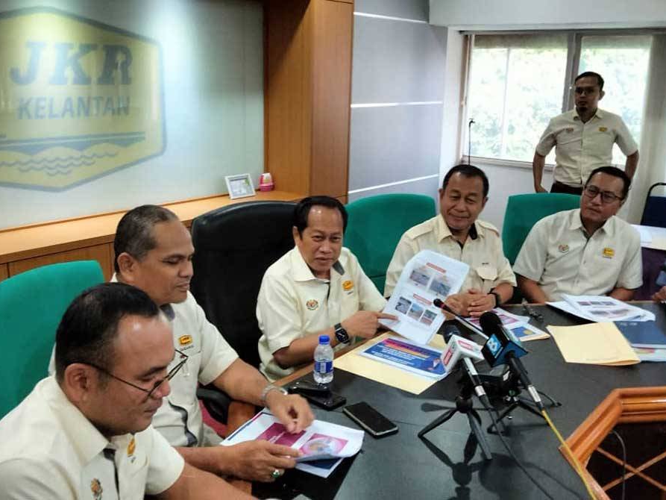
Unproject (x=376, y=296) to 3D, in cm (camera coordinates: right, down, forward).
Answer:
(17, 18, 249)

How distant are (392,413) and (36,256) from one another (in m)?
1.98

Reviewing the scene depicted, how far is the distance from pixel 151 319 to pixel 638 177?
5.19 meters

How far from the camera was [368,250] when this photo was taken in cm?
290

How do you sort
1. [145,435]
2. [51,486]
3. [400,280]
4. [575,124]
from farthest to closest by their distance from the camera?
[575,124] > [400,280] > [145,435] > [51,486]

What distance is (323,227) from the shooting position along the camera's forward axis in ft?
7.18

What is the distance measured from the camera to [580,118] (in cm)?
470

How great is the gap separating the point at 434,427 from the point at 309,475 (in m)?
0.35

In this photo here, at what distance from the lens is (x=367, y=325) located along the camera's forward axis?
7.04 feet

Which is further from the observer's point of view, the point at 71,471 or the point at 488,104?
the point at 488,104

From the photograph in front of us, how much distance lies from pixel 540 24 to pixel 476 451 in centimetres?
422

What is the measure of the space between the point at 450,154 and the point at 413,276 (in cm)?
432

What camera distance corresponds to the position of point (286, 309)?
216 cm

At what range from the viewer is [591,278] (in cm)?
293

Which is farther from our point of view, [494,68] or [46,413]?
[494,68]

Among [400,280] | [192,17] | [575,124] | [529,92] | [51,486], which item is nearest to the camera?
[51,486]

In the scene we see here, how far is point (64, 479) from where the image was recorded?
1084 mm

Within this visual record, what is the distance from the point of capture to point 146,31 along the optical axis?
357 cm

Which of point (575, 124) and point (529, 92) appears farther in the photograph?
point (529, 92)

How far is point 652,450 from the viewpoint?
6.07 feet

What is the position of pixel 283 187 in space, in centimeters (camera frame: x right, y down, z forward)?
(-34, -43, 444)

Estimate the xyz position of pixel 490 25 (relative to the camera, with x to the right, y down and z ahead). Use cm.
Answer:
(127, -181, 516)

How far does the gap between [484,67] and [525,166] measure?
3.36 feet
